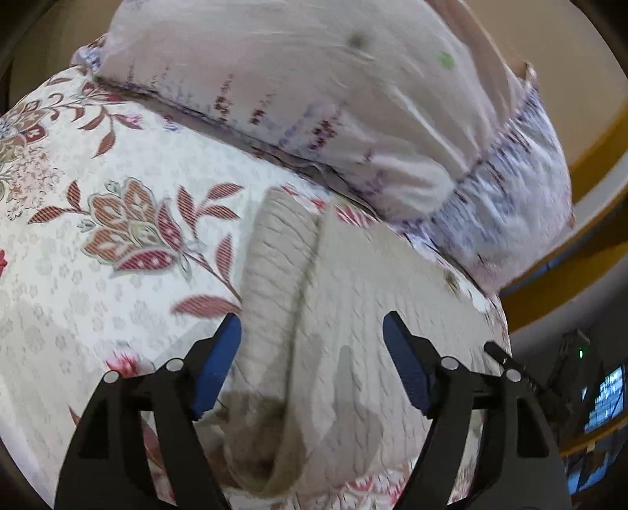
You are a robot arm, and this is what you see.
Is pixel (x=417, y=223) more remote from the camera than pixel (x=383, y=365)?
yes
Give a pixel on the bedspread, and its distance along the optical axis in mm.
(x=117, y=298), 98 mm
